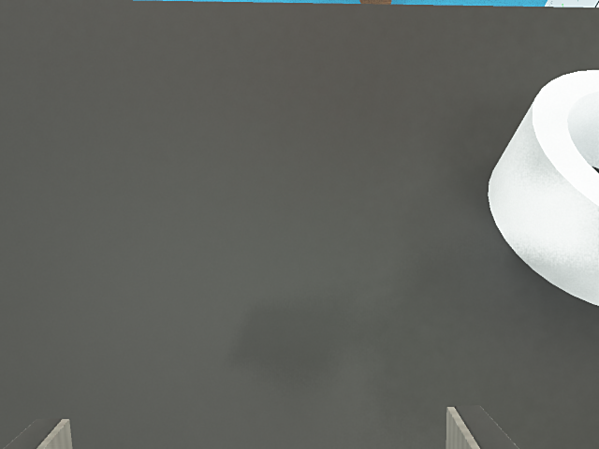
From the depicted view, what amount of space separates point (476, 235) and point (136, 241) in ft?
0.51

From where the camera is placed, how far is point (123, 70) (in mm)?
280

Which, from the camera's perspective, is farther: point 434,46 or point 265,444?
point 434,46

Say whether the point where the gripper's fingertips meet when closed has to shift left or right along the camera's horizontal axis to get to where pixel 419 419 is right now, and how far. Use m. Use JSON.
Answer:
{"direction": "right", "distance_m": 0.052}

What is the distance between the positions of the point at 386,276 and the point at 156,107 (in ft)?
0.50

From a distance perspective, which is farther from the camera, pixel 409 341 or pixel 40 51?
pixel 40 51

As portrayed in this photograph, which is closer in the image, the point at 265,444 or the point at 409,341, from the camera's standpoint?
the point at 265,444

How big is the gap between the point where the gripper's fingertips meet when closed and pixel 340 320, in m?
0.09

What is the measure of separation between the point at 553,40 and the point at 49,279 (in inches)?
13.73

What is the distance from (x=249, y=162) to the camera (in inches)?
9.65

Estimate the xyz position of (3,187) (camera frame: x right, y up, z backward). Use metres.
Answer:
(-0.136, 0.017, -0.222)

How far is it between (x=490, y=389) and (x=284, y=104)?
178mm

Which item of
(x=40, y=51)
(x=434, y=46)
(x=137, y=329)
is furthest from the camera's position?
(x=434, y=46)

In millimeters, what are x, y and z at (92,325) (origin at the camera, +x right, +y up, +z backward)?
(-79, -39, -186)

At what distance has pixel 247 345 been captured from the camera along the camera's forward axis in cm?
18.7

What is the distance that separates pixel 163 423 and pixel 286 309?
0.203 ft

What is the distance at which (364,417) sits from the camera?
0.572ft

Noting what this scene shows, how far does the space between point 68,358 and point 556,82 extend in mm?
239

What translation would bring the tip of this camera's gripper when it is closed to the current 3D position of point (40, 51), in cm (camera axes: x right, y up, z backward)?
(-14.2, 15.2, -17.3)

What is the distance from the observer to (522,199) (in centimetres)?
21.3

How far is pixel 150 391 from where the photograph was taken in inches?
6.83

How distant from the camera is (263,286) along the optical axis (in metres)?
0.20

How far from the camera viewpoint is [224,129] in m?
0.26

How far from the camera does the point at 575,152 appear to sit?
19.8 centimetres

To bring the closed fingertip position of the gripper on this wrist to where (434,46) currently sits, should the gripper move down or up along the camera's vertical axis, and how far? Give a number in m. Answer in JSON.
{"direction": "up", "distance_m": 0.169}

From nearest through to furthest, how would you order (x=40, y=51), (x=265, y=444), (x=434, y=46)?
1. (x=265, y=444)
2. (x=40, y=51)
3. (x=434, y=46)

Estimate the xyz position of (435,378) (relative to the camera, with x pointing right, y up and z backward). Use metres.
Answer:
(0.052, -0.059, -0.185)
